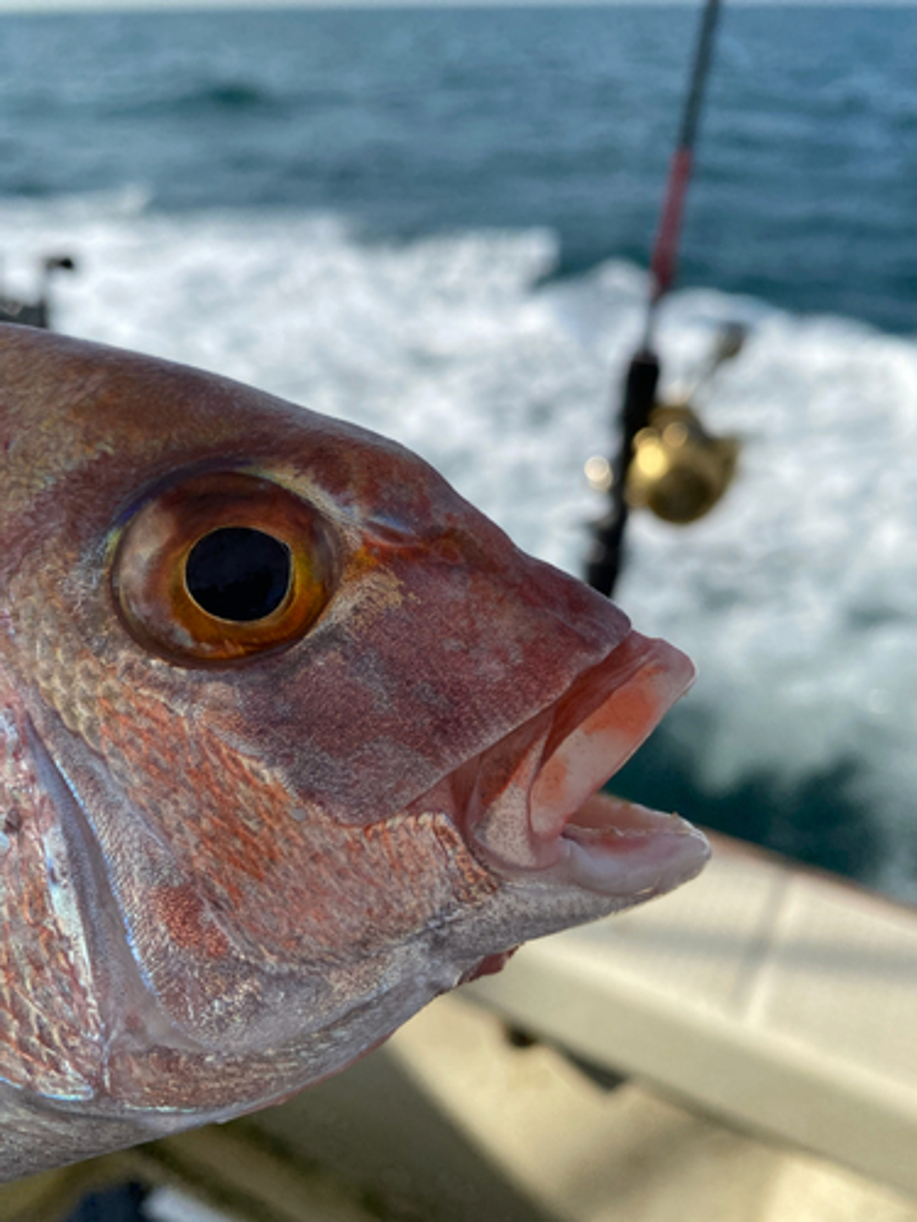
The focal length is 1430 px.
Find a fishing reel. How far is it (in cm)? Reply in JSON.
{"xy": [683, 450], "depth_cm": 89.1}
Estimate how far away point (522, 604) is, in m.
0.32
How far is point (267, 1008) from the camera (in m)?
0.31
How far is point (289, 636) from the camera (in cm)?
30.8
